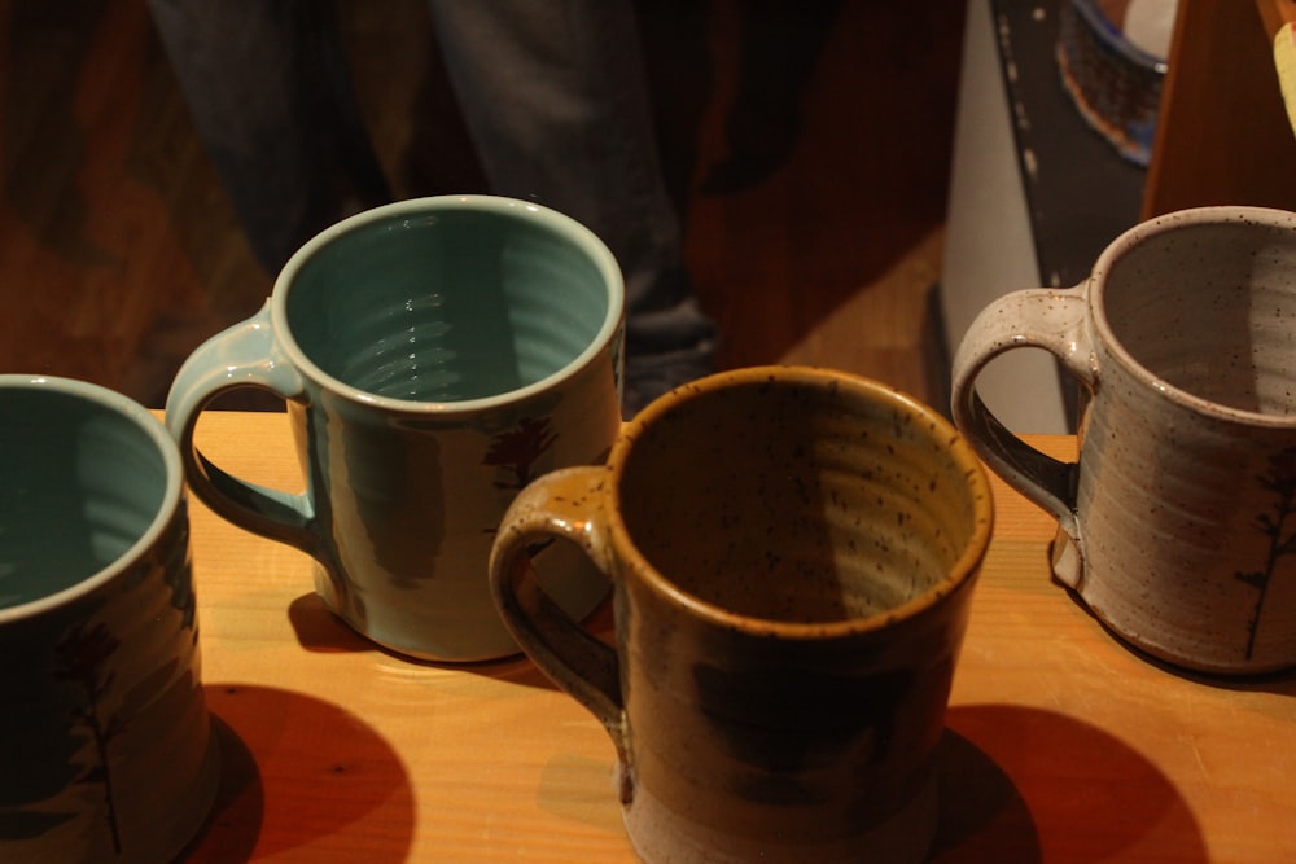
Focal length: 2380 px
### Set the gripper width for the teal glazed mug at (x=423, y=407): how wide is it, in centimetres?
My estimate is 11.9 centimetres.

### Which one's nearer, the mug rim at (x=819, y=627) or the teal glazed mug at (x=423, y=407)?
The mug rim, I think.

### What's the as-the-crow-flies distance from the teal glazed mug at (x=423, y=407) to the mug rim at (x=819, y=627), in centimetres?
12.9 centimetres or so.

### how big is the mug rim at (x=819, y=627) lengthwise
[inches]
3.4 inches end to end.

